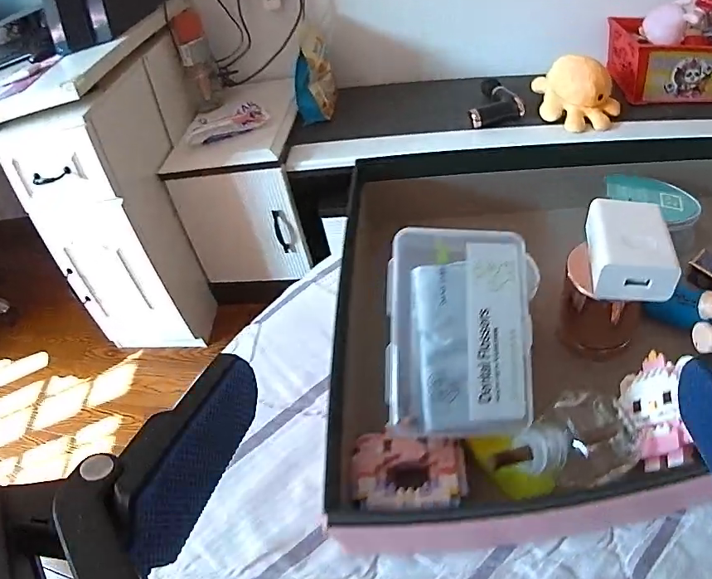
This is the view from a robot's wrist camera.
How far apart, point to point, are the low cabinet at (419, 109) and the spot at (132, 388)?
approximately 99.4 centimetres
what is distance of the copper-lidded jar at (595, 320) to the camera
approximately 24.1 centimetres
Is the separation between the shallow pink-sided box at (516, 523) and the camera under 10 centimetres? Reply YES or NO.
NO
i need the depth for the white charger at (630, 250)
approximately 20.6 centimetres
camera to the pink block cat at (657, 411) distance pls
approximately 19.7 centimetres
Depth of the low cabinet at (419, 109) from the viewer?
approximately 111.8 centimetres
